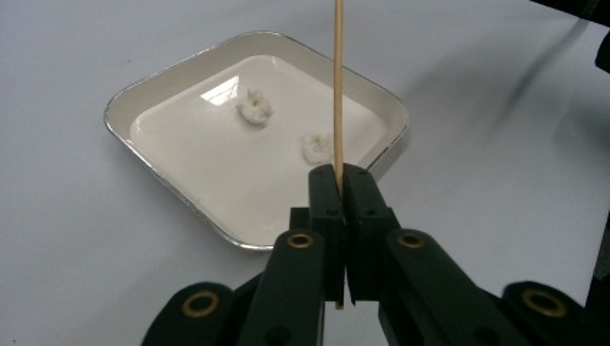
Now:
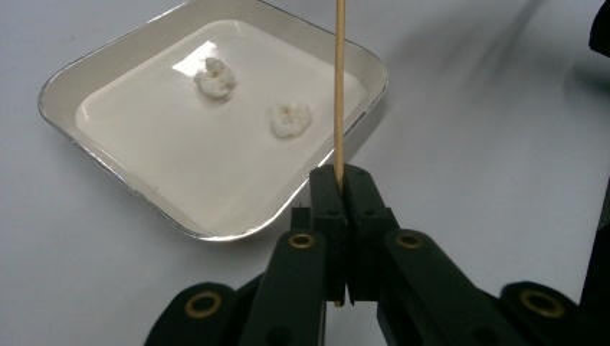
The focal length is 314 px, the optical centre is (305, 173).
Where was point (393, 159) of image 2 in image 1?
[410, 190]
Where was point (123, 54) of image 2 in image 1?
[175, 78]
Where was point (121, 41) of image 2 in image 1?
[175, 67]
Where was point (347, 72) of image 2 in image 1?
[371, 111]
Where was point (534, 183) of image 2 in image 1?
[537, 222]
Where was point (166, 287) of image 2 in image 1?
hidden
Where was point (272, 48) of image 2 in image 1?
[304, 83]
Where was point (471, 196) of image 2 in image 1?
[479, 229]
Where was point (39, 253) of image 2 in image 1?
[95, 247]
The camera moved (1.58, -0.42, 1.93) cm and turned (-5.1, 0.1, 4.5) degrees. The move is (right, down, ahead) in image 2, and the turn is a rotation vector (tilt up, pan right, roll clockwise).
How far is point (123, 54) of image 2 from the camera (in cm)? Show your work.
In image 1: (175, 78)
Lens distortion: small
With the camera's turn undone = (175, 78) rotated by (5.1, -0.1, -4.5) degrees = (162, 58)
Parallax in x = 162 - 123 = 39 px
Pixels from centre = 162 - 305 = -143 px
Depth = (focal length · move right - pixels from centre · move ahead) / parallax = (314 · 1.58 - (-143) · 1.93) / 39 = (496.12 - (-275.99)) / 39 = 772.11 / 39 = 19.8 cm
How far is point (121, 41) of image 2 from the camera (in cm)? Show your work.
In image 1: (175, 67)
Lens distortion: small
With the camera's turn undone = (175, 67) rotated by (5.1, -0.1, -4.5) degrees = (161, 46)
Parallax in x = 161 - 121 = 40 px
Pixels from centre = 161 - 305 = -144 px
Depth = (focal length · move right - pixels from centre · move ahead) / parallax = (314 · 1.58 - (-144) · 1.93) / 40 = (496.12 - (-277.92)) / 40 = 774.04 / 40 = 19.4 cm
